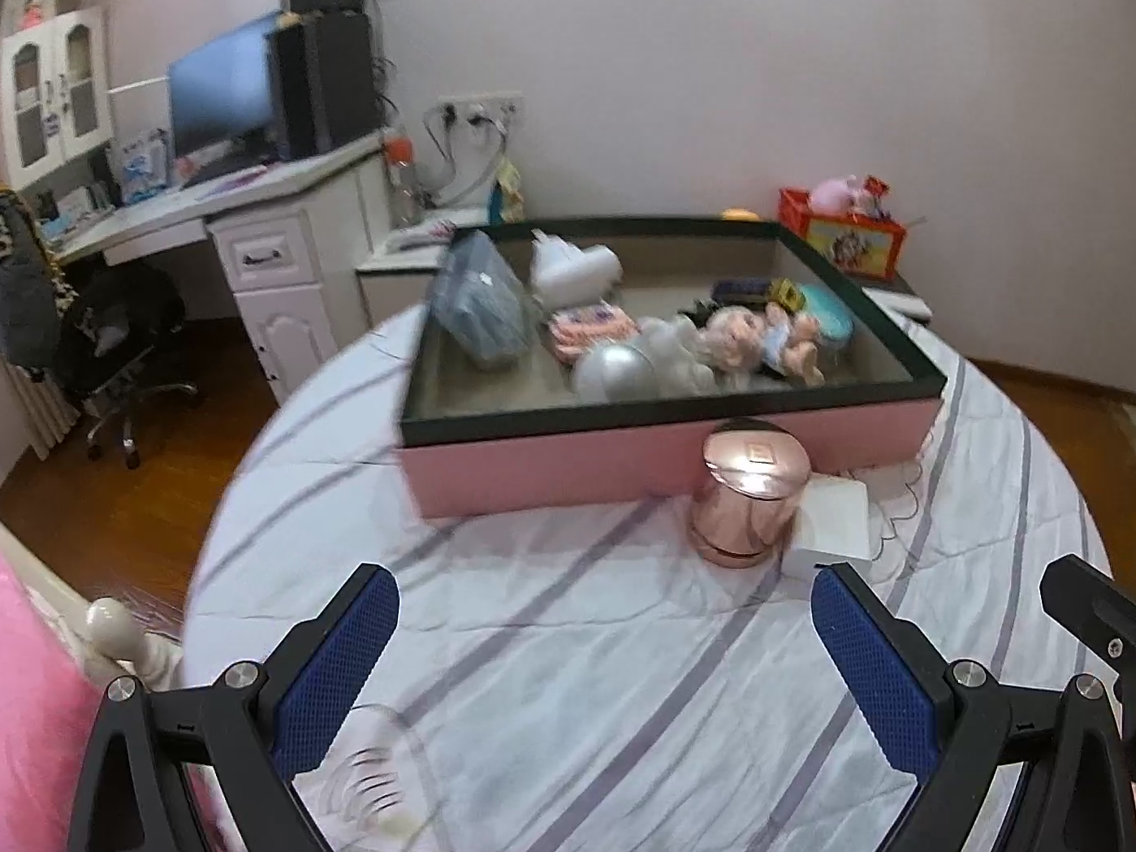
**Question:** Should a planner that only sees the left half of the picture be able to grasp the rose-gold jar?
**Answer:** no

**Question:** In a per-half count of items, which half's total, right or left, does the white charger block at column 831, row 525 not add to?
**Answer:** left

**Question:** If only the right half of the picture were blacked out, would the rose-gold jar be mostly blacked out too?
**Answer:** yes

